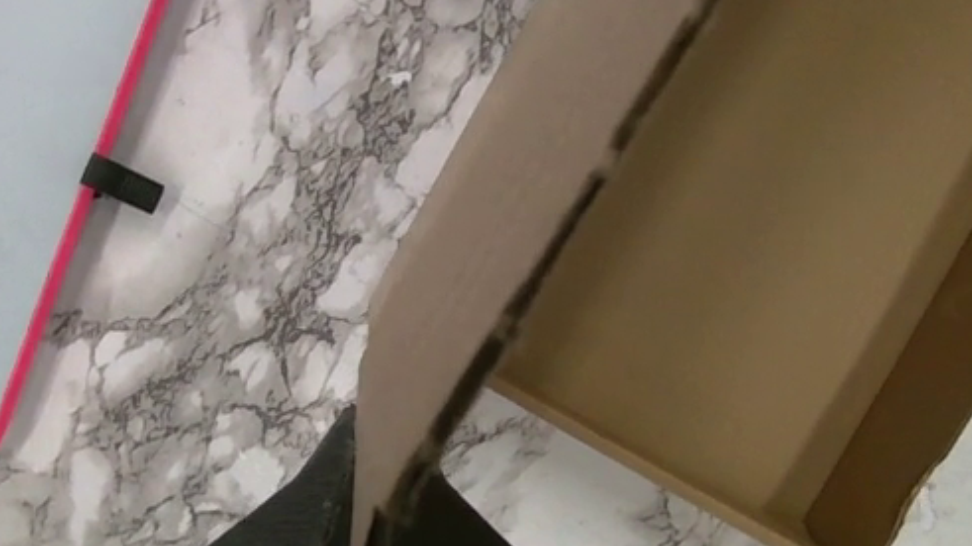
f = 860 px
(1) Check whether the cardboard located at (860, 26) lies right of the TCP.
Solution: yes
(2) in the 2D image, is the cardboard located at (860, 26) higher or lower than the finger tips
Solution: higher
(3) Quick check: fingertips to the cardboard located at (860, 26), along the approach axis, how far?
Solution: ~0.217 m
